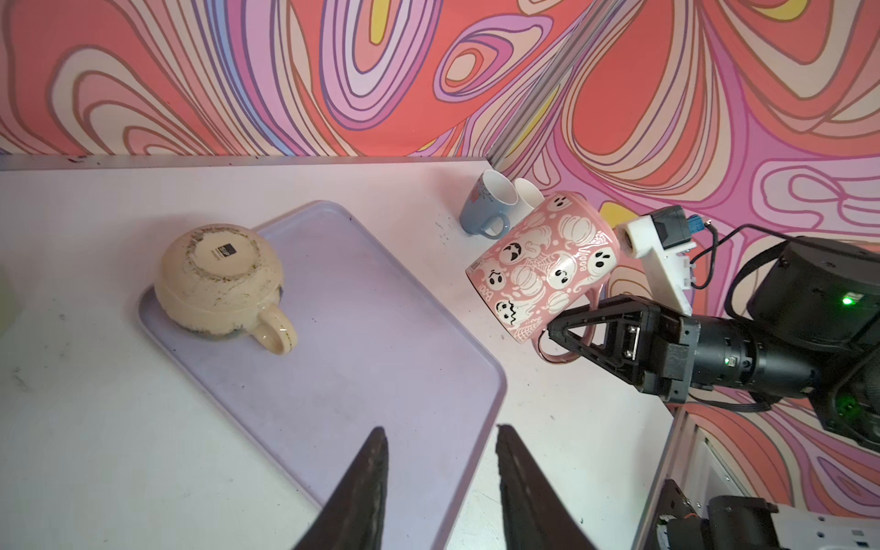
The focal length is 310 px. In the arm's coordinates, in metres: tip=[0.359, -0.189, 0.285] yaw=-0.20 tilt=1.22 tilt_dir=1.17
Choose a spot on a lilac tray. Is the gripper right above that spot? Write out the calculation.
Lilac tray: pixel (386, 363)
Going straight down, the gripper lands at: (291, 514)
Error right in the image ≈ 0.071 m
Error up in the image ≈ 0.145 m
Image right, in the arm's axes = (cos(yaw), sin(yaw)) = (cos(-0.20), sin(-0.20)) = (0.980, -0.199)
Image up, in the arm's axes = (-sin(yaw), cos(yaw)) = (0.199, 0.980)
Move = error right × image right + error up × image up = 0.071 × (0.980, -0.199) + 0.145 × (0.199, 0.980) = (0.098, 0.128) m
New position = tip + move = (0.359, -0.189) + (0.098, 0.128) = (0.457, -0.061) m
Distance to move = √(0.098² + 0.128²) = 0.161 m
Lined up (within 0.02 m)? 0.161 ≥ 0.02, so no
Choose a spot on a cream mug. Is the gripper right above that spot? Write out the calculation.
Cream mug: pixel (221, 273)
Going straight down, the gripper lands at: (291, 514)
Error right in the image ≈ -0.114 m
Error up in the image ≈ 0.146 m
Image right, in the arm's axes = (cos(yaw), sin(yaw)) = (cos(-0.20), sin(-0.20)) = (0.980, -0.199)
Image up, in the arm's axes = (-sin(yaw), cos(yaw)) = (0.199, 0.980)
Move = error right × image right + error up × image up = -0.114 × (0.980, -0.199) + 0.146 × (0.199, 0.980) = (-0.083, 0.166) m
New position = tip + move = (0.359, -0.189) + (-0.083, 0.166) = (0.276, -0.023) m
Distance to move = √((-0.083)² + 0.166²) = 0.186 m
Lined up (within 0.02 m)? 0.186 ≥ 0.02, so no
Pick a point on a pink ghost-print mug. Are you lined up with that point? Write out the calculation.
Pink ghost-print mug: pixel (551, 262)
Going straight down, the gripper lands at: (291, 514)
Error right in the image ≈ 0.124 m
Error up in the image ≈ 0.148 m
Image right, in the arm's axes = (cos(yaw), sin(yaw)) = (cos(-0.20), sin(-0.20)) = (0.980, -0.199)
Image up, in the arm's axes = (-sin(yaw), cos(yaw)) = (0.199, 0.980)
Move = error right × image right + error up × image up = 0.124 × (0.980, -0.199) + 0.148 × (0.199, 0.980) = (0.151, 0.120) m
New position = tip + move = (0.359, -0.189) + (0.151, 0.120) = (0.510, -0.069) m
Distance to move = √(0.151² + 0.120²) = 0.193 m
Lined up (within 0.02 m)? 0.193 ≥ 0.02, so no
